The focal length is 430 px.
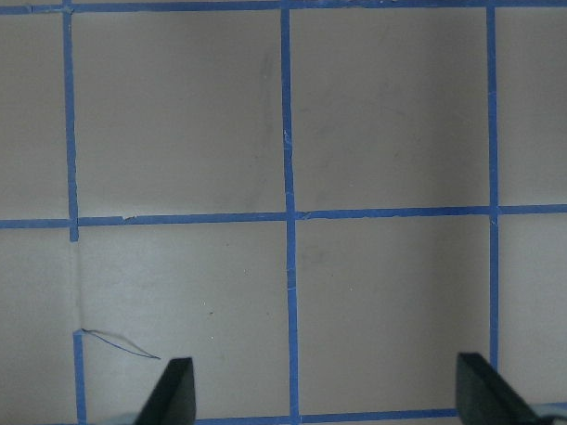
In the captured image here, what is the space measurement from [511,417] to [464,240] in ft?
1.391

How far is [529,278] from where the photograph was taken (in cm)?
50.7

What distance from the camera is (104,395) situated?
0.505 meters

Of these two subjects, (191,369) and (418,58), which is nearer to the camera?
(191,369)

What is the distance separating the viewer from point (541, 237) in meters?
0.505

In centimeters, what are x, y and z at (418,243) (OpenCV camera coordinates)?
(15.7, 3.6, 50.3)

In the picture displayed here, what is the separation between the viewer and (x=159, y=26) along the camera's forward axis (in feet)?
1.589

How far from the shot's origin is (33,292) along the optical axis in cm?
49.7

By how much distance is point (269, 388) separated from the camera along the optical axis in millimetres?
508

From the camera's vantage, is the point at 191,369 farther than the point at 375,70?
No

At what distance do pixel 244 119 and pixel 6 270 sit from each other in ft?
1.056

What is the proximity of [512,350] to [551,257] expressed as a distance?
0.394 feet

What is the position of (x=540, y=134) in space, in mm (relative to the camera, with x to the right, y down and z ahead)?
(301, -92, 498)

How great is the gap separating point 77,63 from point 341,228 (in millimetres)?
352

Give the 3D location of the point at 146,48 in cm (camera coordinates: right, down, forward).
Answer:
(-15.4, -18.4, 48.5)

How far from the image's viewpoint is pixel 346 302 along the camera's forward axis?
50.5 centimetres

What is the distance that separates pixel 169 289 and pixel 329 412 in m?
0.238

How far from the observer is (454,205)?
50.1cm

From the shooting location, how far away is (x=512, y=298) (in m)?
0.508

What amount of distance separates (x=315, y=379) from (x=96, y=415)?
10.17 inches
